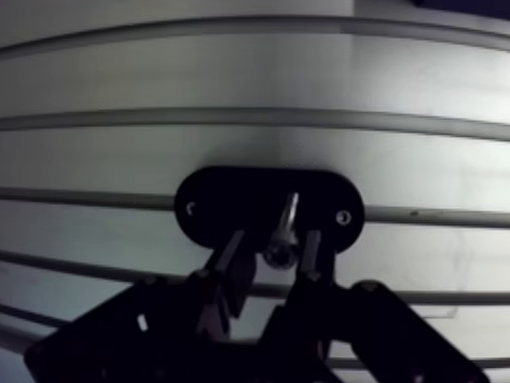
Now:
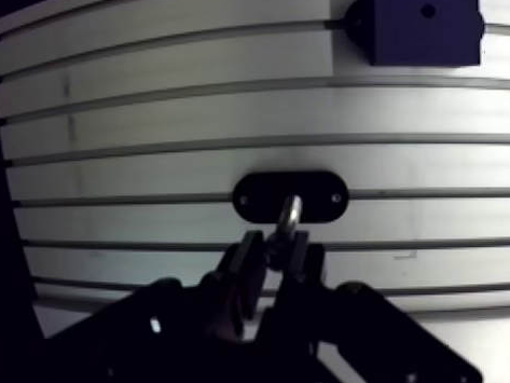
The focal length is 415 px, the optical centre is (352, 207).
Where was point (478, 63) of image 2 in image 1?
out of view
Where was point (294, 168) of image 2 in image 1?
[277, 163]
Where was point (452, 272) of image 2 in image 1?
[505, 339]
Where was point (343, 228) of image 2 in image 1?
[350, 267]
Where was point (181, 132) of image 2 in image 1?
[111, 95]
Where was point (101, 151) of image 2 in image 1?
[13, 122]
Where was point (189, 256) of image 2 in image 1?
[114, 286]
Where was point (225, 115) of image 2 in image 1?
[177, 72]
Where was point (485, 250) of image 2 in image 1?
out of view
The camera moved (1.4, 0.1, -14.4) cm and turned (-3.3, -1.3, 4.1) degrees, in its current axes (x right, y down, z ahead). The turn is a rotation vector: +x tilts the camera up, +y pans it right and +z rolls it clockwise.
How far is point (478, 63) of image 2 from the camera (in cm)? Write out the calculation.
In image 1: out of view, so can't triangulate
Depth ~ 26.8 cm
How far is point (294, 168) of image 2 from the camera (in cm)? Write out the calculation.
In image 1: (277, 163)
Lens distortion: small
Without the rotation = (277, 163) rotated by (3.3, 1.3, -4.1) degrees = (282, 144)
Shift in y = 144 - 168 = -24 px
Pixels from centre = 144 - 207 = -63 px
Depth = (focal length * move down - pixels from centre * move ahead) / shift = (415 * 0.1 - (-63) * (-14.4)) / (-24) = (41.5 - 907.2) / (-24) = -865.7 / (-24) = 36.1 cm
